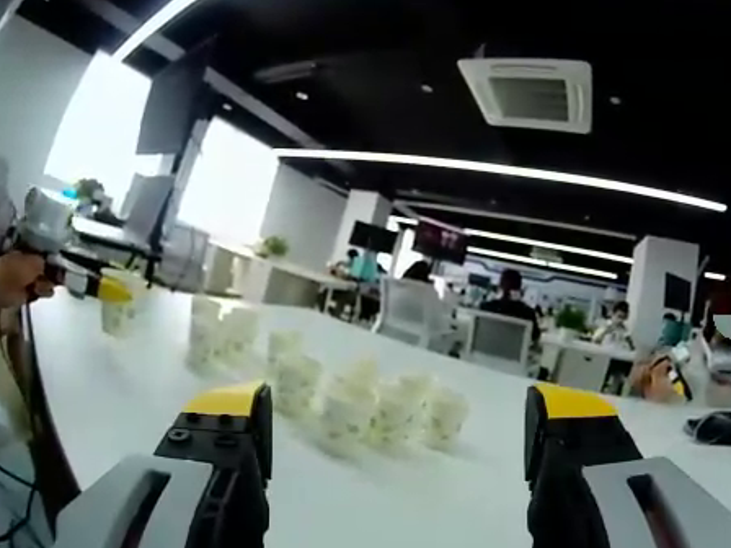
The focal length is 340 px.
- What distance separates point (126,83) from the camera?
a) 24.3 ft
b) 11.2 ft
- b
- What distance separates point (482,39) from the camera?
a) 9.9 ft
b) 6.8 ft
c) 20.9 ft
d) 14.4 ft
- b
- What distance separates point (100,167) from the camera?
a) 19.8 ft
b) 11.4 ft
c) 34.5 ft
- b
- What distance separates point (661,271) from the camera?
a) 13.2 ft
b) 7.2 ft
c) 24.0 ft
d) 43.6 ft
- a
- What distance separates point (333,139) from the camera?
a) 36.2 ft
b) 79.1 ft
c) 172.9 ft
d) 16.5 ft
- d
